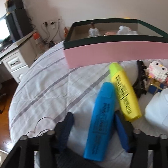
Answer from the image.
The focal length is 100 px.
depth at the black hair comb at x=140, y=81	12.8 cm
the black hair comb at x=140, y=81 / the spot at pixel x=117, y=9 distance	130.5 cm
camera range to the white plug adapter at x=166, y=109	6.5 cm
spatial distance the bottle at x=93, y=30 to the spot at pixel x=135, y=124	20.1 cm
